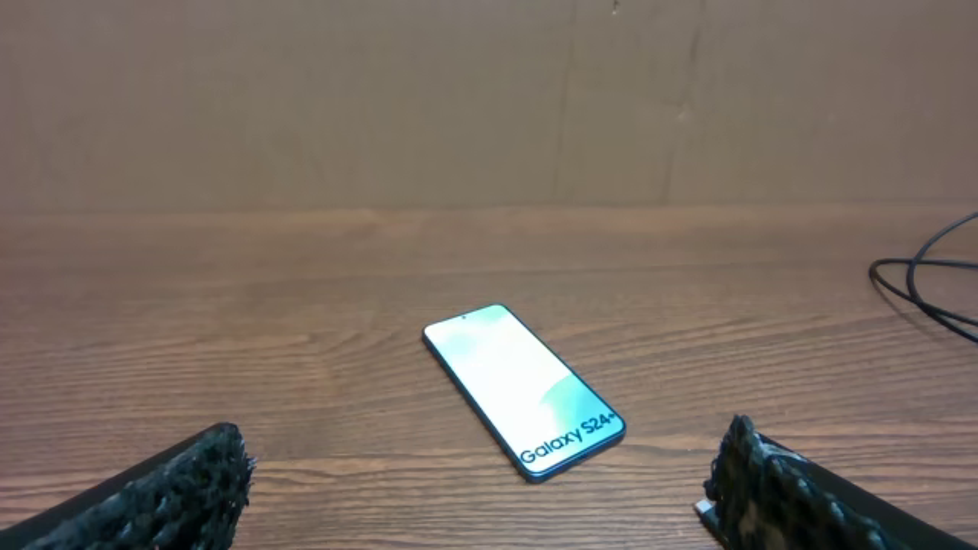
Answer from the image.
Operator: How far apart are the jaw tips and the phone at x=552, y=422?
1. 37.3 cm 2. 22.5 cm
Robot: 2.
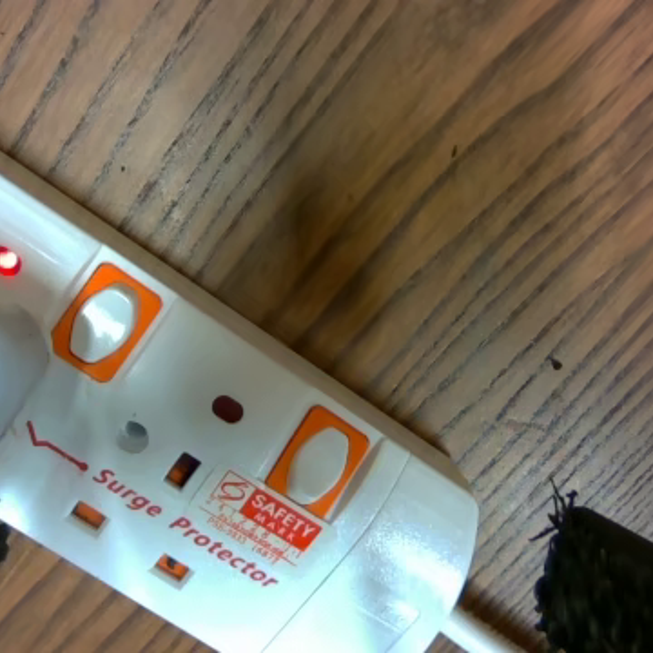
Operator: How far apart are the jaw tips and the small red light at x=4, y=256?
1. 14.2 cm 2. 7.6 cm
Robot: 2.
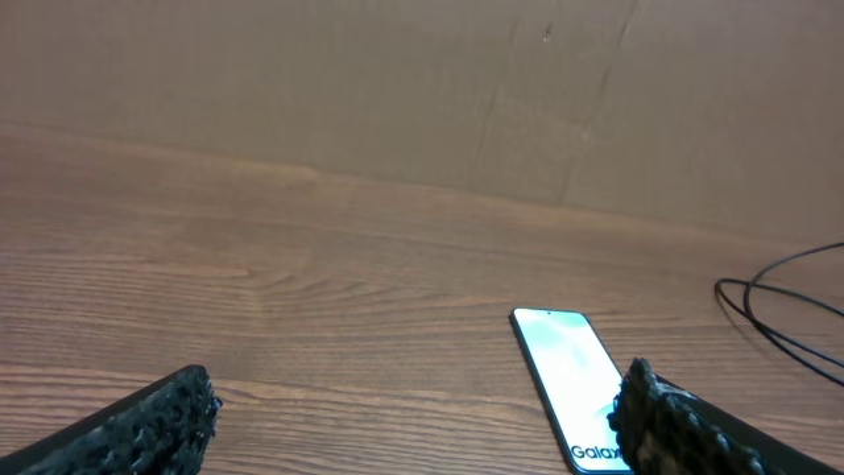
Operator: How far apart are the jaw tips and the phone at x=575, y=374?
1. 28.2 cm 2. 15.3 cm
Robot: 1.
